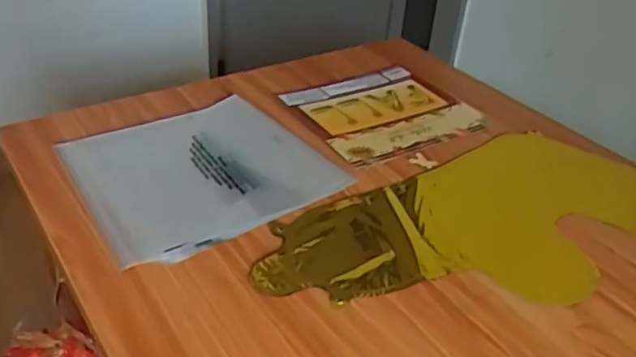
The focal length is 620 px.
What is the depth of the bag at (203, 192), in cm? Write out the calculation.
Opposite edges: (108, 245), (352, 177)
Real span ~ 24.4 cm
Apparent span = sqrt((352 - 108)**2 + (245 - 177)**2) = 253 px
Depth = focal length * real span / apparent span = 620 * 24.4 / 253 = 59.8 cm
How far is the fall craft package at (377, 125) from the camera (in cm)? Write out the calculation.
Opposite edges: (279, 96), (485, 125)
Real span ~ 24.0 cm
Apparent span = sqrt((485 - 279)**2 + (125 - 96)**2) = 208 px
Depth = focal length * real span / apparent span = 620 * 24.0 / 208 = 71.5 cm
